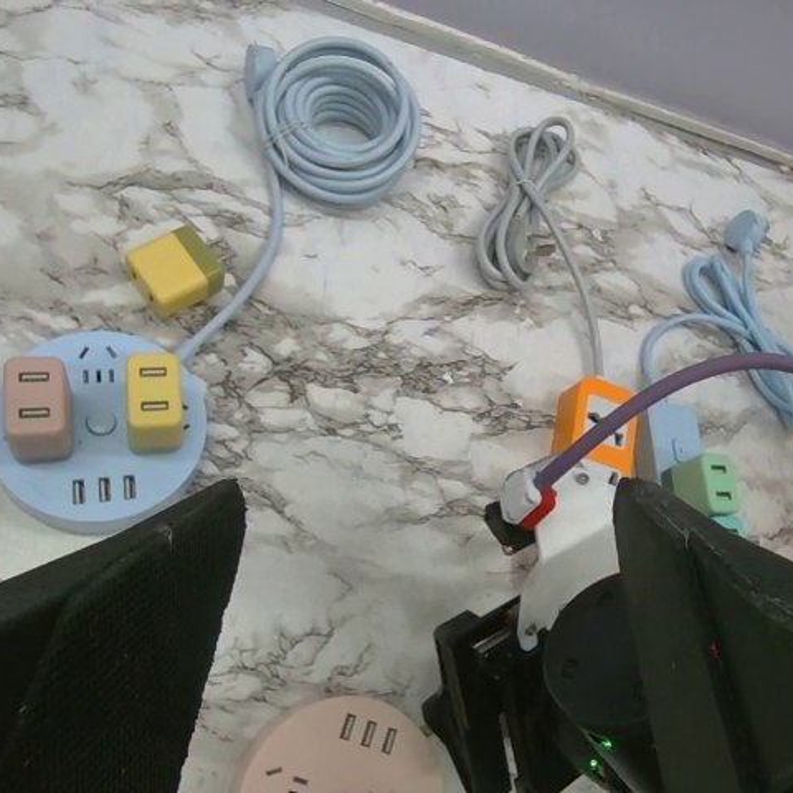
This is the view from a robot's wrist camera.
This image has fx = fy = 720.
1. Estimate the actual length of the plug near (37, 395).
It's about 2.1 inches long.
